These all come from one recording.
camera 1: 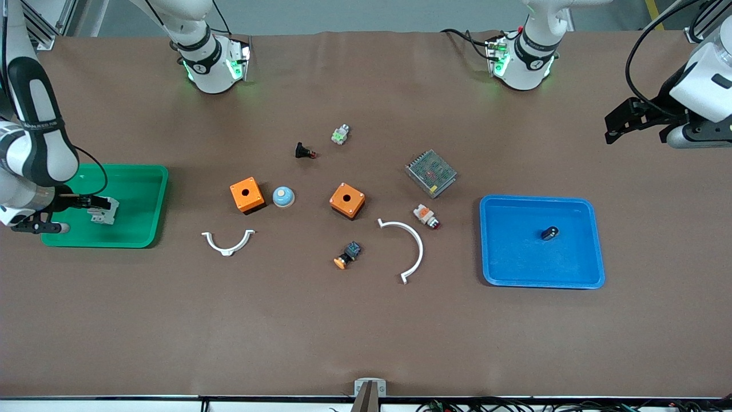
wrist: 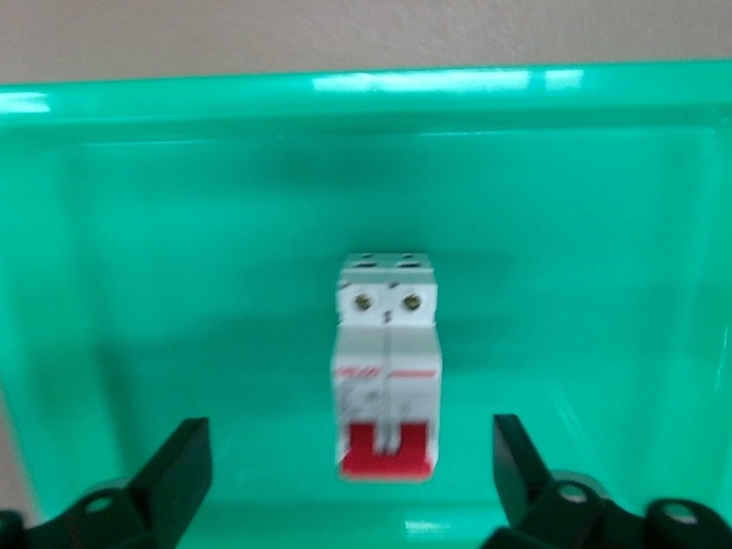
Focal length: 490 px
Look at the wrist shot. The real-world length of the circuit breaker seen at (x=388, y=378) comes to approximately 0.088 metres.
